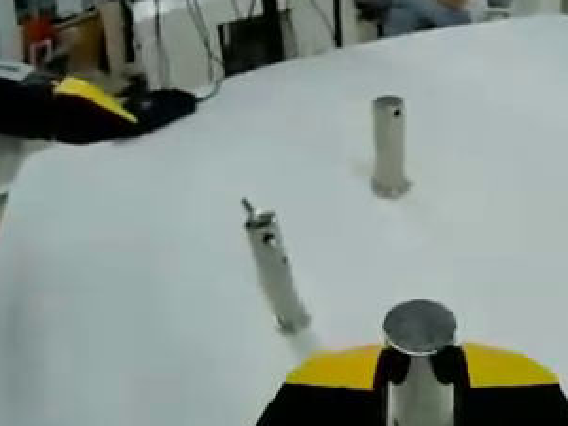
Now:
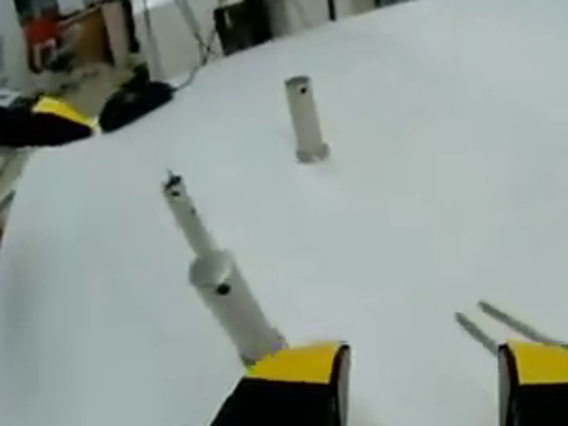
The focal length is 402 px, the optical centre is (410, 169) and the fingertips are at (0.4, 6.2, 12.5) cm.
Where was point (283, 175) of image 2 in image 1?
[361, 208]
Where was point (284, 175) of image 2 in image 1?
[363, 208]
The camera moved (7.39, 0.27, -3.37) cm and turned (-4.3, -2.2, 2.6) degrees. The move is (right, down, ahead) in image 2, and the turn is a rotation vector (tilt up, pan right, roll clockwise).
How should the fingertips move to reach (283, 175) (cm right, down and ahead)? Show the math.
Match in image 1: (361, 208)
Lens distortion: small
With the camera's turn undone = (361, 208) rotated by (4.3, 2.2, -2.6) degrees = (378, 179)
Shift in x = 378 - 283 = 95 px
Pixels from centre = 378 - 410 = -32 px
Depth = (focal length × move right - pixels from centre × move ahead) / shift = (402 × 7.39 - (-32) × (-3.37)) / 95 = (2970.78 - 107.84) / 95 = 2862.94 / 95 = 30.1 cm
Right of the camera ≈ -9.9 cm
Down from the camera ≈ 0.4 cm
From the fingertips = (right, down, depth) - fingertips = (-9.9, 0.4, 30.1) - (0.4, 6.2, 12.5) = (-10.3, -5.8, 17.6) cm
Between the fingers? no
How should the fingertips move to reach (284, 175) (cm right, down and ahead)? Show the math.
Match in image 1: (363, 208)
Lens distortion: small
With the camera's turn undone = (363, 208) rotated by (4.3, 2.2, -2.6) degrees = (380, 179)
Shift in x = 380 - 284 = 96 px
Pixels from centre = 380 - 410 = -30 px
Depth = (focal length × move right - pixels from centre × move ahead) / shift = (402 × 7.39 - (-30) × (-3.37)) / 96 = (2970.78 - 101.1) / 96 = 2869.68 / 96 = 29.9 cm
Right of the camera ≈ -9.7 cm
Down from the camera ≈ 0.4 cm
From the fingertips = (right, down, depth) - fingertips = (-9.7, 0.4, 29.9) - (0.4, 6.2, 12.5) = (-10.1, -5.8, 17.4) cm
Between the fingers? no
